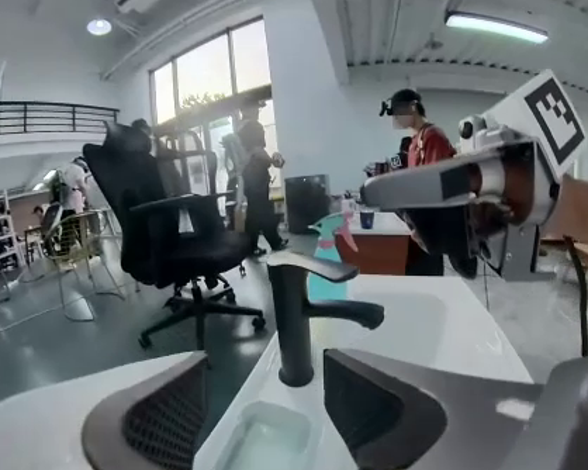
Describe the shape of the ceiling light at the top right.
Long and narrow, like a bar
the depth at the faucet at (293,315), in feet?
0.7
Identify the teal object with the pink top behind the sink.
It is a spray bottle.
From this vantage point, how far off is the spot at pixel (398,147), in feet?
10.3
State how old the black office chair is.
Can't tell its age from the photo
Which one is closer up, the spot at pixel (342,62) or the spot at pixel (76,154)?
spot at pixel (342,62)
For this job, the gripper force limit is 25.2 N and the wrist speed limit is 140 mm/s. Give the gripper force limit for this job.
The gripper force limit is 25.2 N.
